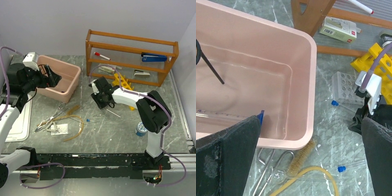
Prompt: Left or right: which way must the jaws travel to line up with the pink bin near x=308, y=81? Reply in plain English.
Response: Should be left.

